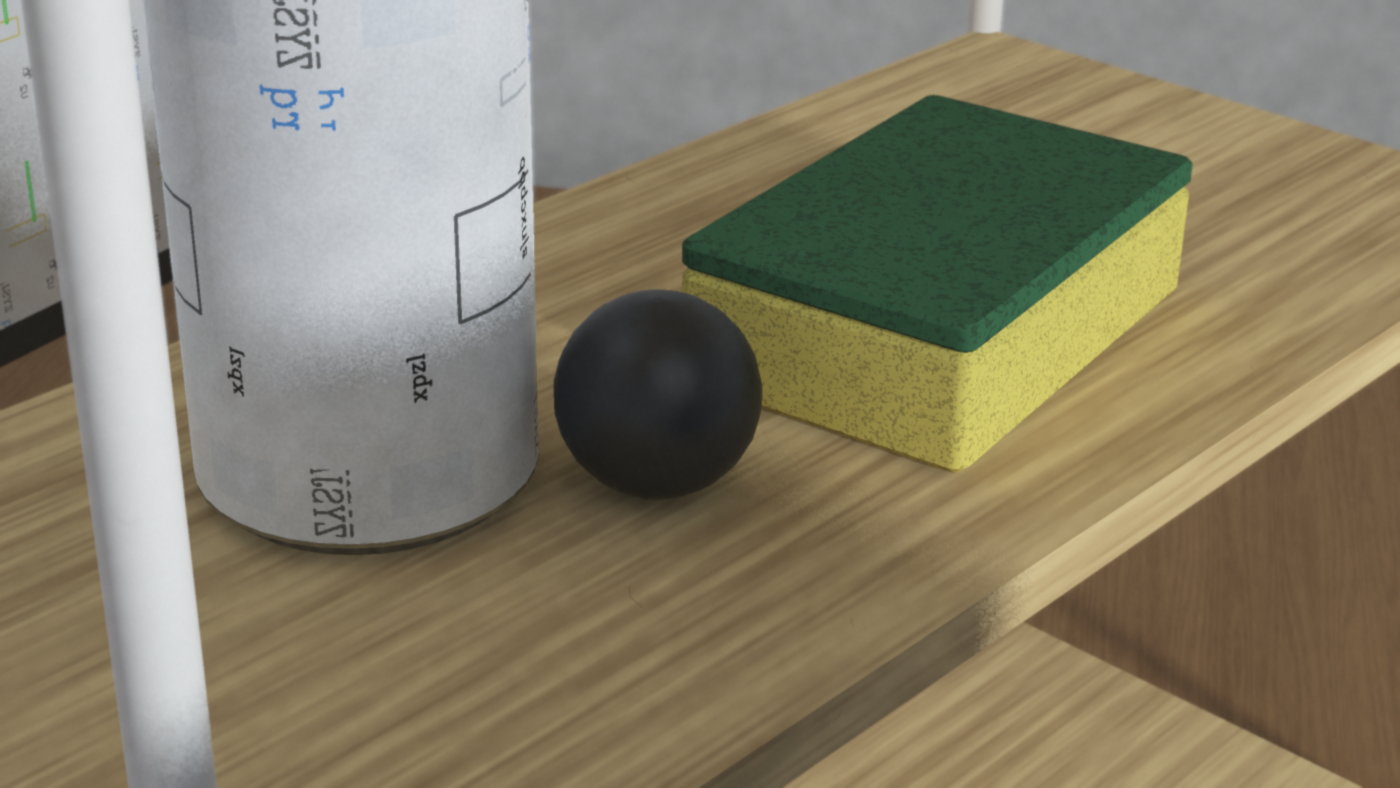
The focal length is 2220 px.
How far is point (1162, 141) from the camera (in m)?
0.592
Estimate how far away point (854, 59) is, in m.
2.650
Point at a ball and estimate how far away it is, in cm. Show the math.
Pixel: (657, 394)
Edges: (584, 320), (731, 467)
Span in pixels = √((731 - 584)² + (467 - 320)²) = 208 px
True span ≈ 3.9 cm
Depth = focal length × true span / span in pixels = 2220 × 3.9 / 208 = 41.6 cm
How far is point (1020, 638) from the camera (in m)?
0.736
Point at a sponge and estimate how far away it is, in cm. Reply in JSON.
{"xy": [943, 273], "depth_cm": 44.1}
